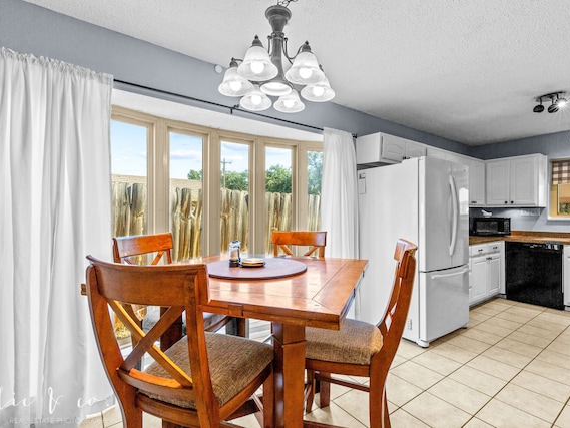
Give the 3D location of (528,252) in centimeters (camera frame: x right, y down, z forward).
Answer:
(319, 50, 404)

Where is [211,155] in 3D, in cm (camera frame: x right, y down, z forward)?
(-70, -56, 297)

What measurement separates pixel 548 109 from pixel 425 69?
171cm

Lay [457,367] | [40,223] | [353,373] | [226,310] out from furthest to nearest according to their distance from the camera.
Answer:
[457,367] > [40,223] > [353,373] > [226,310]

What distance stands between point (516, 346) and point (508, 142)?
351cm

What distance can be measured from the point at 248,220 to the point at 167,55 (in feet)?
5.30

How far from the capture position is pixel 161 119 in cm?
267

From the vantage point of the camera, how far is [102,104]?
6.29ft

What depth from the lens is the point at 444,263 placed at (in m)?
2.94

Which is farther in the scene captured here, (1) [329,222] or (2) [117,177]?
(1) [329,222]

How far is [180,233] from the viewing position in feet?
9.28

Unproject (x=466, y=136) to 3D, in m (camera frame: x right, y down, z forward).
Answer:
(2.75, -1.17, 4.68)

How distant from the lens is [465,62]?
7.87ft

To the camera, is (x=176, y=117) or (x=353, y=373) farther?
(x=176, y=117)

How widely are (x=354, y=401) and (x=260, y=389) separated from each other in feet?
1.99

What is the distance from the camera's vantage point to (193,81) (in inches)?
92.9

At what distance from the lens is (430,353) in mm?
2675

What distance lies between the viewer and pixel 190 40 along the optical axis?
2124 mm

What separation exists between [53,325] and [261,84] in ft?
5.75

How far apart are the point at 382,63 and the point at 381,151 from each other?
1.01m

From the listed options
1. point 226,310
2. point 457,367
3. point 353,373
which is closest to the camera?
point 226,310

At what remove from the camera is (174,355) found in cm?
124

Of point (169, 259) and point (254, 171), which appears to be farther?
point (254, 171)
